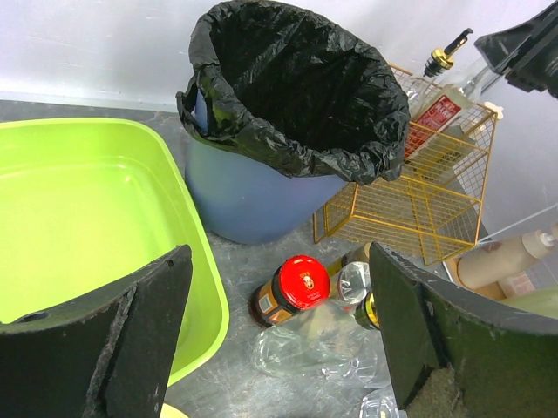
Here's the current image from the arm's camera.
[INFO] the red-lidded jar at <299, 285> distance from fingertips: 26.0 centimetres
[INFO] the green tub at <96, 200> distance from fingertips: 43.2 centimetres
